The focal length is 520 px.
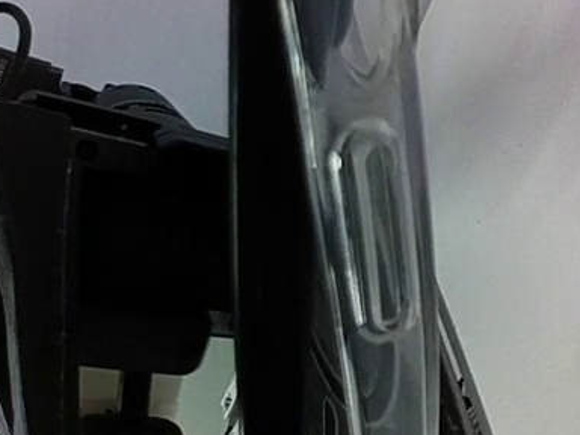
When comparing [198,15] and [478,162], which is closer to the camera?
[478,162]

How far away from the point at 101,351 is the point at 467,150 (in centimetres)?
32.8

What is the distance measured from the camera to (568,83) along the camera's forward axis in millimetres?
281

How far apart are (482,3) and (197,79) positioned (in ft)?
1.013

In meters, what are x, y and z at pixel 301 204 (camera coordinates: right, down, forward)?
(0.002, -0.002, 0.070)

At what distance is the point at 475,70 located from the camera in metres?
0.394

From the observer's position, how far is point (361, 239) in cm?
8.2

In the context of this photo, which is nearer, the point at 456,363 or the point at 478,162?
the point at 456,363

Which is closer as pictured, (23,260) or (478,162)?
(23,260)

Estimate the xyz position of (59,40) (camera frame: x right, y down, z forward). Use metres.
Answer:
(-0.251, -0.195, 0.508)

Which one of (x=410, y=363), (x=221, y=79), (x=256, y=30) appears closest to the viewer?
(x=256, y=30)

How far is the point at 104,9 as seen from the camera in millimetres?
495

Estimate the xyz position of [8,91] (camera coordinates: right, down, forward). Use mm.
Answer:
(-104, -47, 169)

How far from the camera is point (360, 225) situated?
81mm

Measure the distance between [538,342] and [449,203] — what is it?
0.507 feet

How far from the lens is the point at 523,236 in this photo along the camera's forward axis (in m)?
0.300

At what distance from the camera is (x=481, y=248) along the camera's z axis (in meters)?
0.343

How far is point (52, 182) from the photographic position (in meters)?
0.085

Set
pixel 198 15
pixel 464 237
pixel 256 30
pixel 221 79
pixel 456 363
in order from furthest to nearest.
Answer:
pixel 221 79 > pixel 198 15 > pixel 464 237 > pixel 456 363 > pixel 256 30

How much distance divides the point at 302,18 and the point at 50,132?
5.3 centimetres

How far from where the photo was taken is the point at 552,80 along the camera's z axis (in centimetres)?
29.7

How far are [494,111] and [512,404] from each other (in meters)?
0.206
